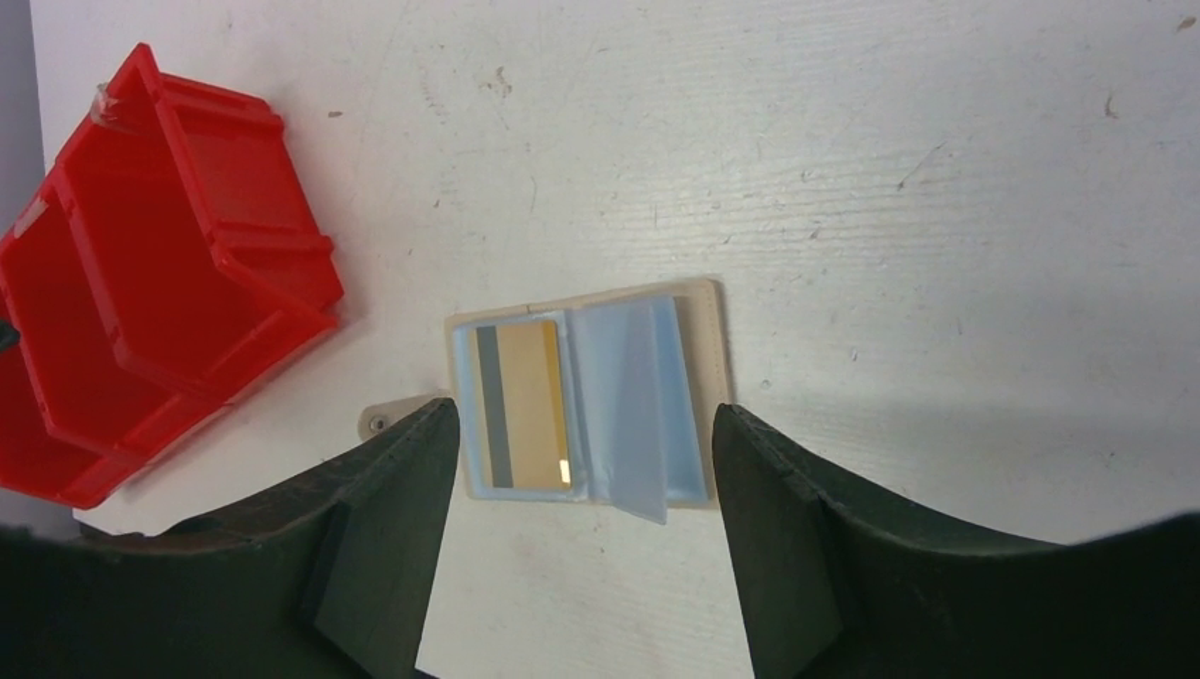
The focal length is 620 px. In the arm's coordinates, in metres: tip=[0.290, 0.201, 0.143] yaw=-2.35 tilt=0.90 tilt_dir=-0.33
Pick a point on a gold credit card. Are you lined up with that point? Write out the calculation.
Gold credit card: at (514, 347)
Where the gripper would land if it went straight down: (738, 354)
Offset right in the image ≈ -0.115 m
Offset up in the image ≈ -0.001 m
Image right, in the arm's axes = (cos(yaw), sin(yaw)) = (cos(-2.35), sin(-2.35)) = (-0.703, -0.711)
Image up, in the arm's axes = (-sin(yaw), cos(yaw)) = (0.711, -0.703)
Move = offset right × image right + offset up × image up = -0.115 × (-0.703, -0.711) + (-0.001) × (0.711, -0.703) = (0.080, 0.082) m
New position = tip + move = (0.290, 0.201) + (0.080, 0.082) = (0.370, 0.283) m
Distance to move = √(0.080² + 0.082²) = 0.115 m
Lined up (within 0.02 m)? 0.115 ≥ 0.02, so no
